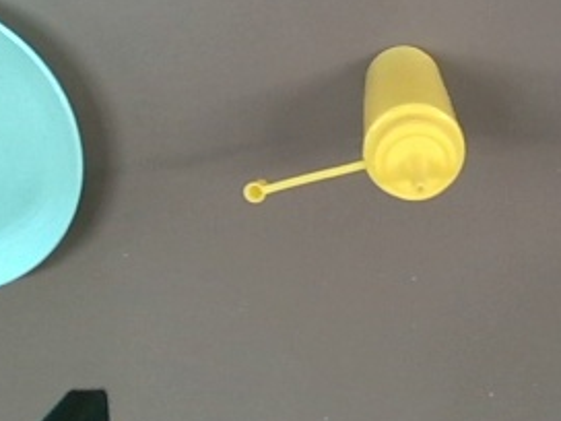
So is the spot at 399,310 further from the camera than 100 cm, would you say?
no
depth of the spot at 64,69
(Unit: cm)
roughly 52.0 cm
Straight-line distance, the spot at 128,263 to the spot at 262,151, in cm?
roughly 12.4 cm
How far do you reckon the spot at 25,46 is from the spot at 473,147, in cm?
roughly 28.1 cm
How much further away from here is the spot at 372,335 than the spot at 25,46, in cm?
roughly 7.9 cm
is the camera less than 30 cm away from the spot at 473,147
no
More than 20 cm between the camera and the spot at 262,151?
yes
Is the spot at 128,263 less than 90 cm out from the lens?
yes
